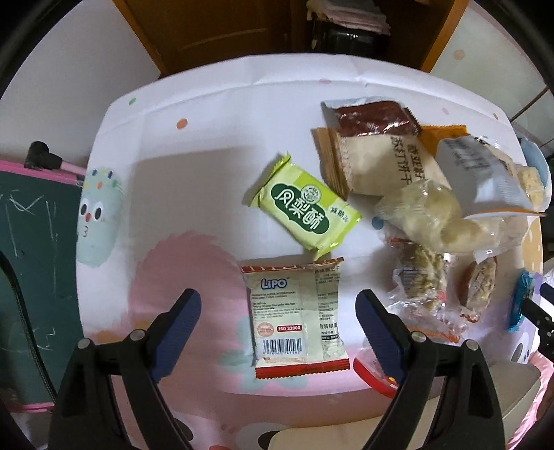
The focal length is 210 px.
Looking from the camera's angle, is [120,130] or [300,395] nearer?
[300,395]

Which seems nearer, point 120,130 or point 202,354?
point 202,354

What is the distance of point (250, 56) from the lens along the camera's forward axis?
18.3cm

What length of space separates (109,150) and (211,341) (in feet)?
0.79

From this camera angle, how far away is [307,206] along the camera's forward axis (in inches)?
5.51

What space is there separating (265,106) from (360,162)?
0.10 m

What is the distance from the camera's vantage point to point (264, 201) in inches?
5.62

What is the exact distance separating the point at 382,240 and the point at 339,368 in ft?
0.33

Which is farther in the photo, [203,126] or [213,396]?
[203,126]

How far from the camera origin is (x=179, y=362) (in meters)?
0.15

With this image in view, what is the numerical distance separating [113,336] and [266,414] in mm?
169

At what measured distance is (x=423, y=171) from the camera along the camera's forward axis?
13.8 centimetres

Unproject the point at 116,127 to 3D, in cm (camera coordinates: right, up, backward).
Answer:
(-20.2, 13.7, -18.8)

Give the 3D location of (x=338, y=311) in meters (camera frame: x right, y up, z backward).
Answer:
(0.046, -0.056, -0.144)

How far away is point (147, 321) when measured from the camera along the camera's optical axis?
0.15m

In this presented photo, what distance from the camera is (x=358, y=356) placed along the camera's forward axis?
13.7 centimetres

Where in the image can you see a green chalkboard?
[31,249]

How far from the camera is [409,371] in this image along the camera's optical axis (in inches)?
1.93

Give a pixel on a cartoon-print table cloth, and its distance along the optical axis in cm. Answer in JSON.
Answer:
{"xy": [194, 138], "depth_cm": 17.1}

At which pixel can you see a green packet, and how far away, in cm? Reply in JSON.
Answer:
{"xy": [305, 204], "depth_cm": 14.0}
